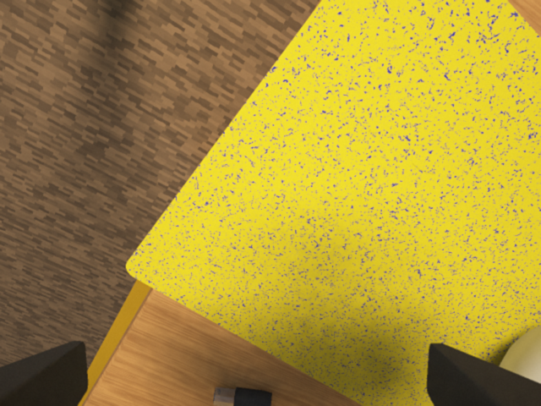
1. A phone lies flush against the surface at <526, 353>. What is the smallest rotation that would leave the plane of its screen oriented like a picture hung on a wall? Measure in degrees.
33
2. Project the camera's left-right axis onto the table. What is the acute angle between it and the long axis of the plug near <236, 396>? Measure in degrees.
6
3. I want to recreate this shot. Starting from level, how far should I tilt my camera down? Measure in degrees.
58
